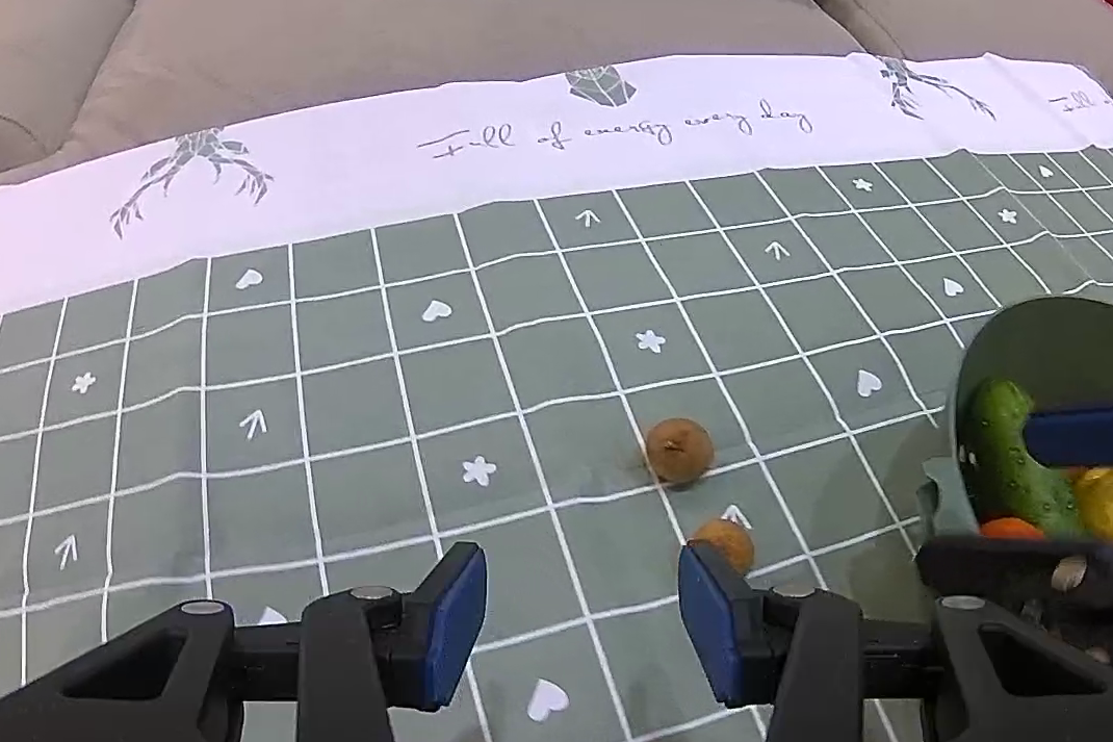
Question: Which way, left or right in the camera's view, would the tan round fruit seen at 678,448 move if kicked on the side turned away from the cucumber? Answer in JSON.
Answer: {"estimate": "right"}

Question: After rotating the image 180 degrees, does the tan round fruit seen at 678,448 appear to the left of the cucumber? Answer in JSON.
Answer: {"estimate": "no"}

